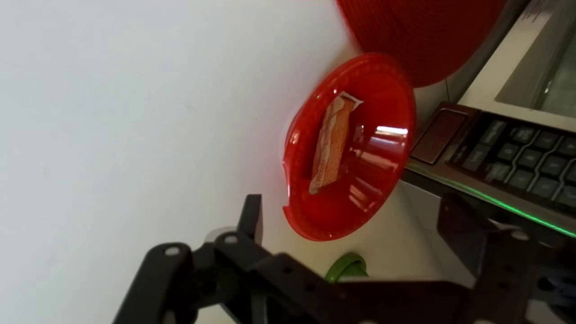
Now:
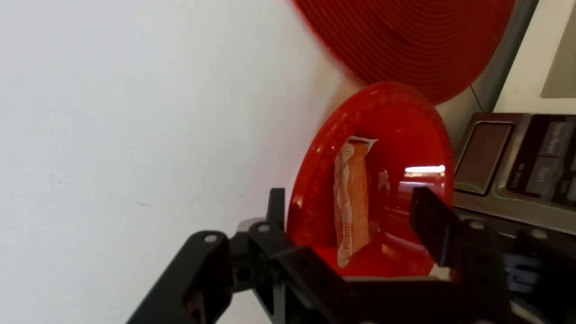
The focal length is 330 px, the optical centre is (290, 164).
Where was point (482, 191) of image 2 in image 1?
[431, 162]
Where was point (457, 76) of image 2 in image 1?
[437, 68]
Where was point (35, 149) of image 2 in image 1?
[129, 46]
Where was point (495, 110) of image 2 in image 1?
[458, 102]
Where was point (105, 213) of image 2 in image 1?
[163, 107]
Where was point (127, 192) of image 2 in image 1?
[181, 96]
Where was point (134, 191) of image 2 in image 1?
[185, 96]
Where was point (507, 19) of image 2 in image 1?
[489, 29]
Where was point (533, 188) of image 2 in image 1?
[467, 165]
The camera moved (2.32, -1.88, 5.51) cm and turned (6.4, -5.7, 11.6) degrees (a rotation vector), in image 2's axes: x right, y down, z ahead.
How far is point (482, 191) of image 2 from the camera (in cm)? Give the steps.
Match in image 1: (431, 162)
Lens distortion: small
Without the rotation = (431, 162) rotated by (-6.4, 5.7, -11.6) degrees = (472, 166)
Shift in y = 166 - 191 = -25 px
Pixels from centre = 166 - 164 = 2 px
Depth = (focal length * move down - pixels from centre * move ahead) / shift = (330 * (-1.88) - 2 * 5.51) / (-25) = (-620.4 - 11.02) / (-25) = -631.42 / (-25) = 25.3 cm
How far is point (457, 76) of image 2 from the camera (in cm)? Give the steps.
Match in image 1: (437, 68)
Lens distortion: small
Without the rotation = (437, 68) rotated by (-6.4, 5.7, -11.6) degrees = (453, 72)
Shift in x = 453 - 457 = -4 px, too small to triangulate
Depth: about 29.7 cm
